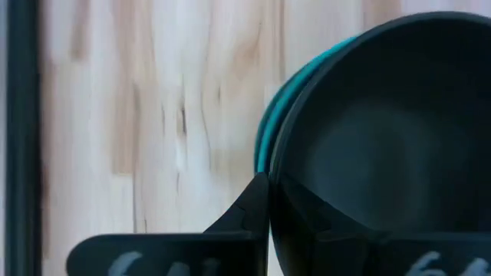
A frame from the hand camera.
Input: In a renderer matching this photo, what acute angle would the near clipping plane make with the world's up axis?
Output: 88 degrees
